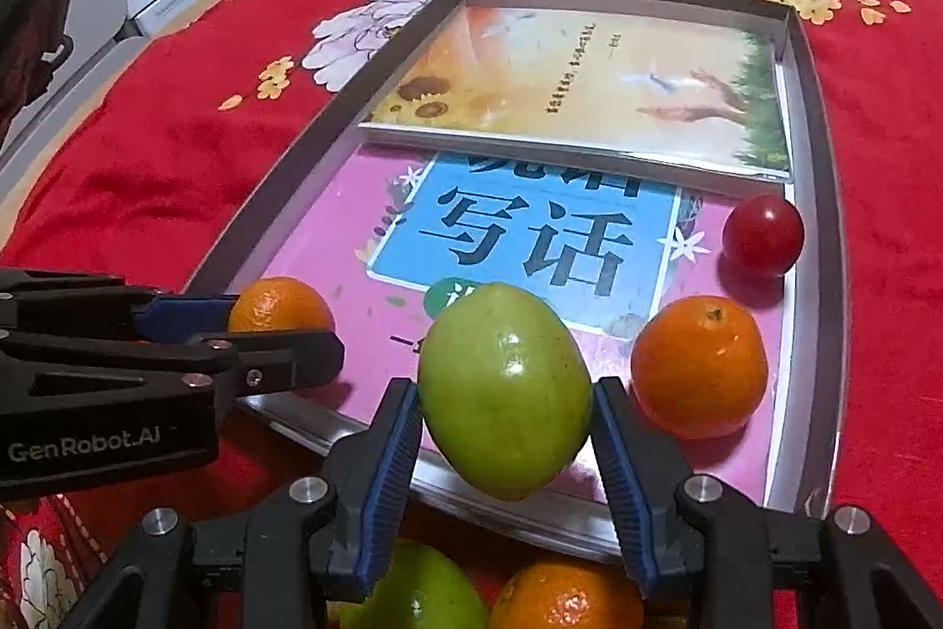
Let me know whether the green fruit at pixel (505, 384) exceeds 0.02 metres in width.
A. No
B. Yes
B
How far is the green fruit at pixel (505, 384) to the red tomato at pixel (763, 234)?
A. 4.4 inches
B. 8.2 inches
A
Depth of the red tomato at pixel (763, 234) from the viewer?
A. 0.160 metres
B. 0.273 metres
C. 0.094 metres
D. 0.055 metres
A
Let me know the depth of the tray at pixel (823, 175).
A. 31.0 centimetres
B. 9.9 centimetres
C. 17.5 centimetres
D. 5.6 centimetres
C
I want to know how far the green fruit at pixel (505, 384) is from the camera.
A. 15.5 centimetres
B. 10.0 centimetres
B
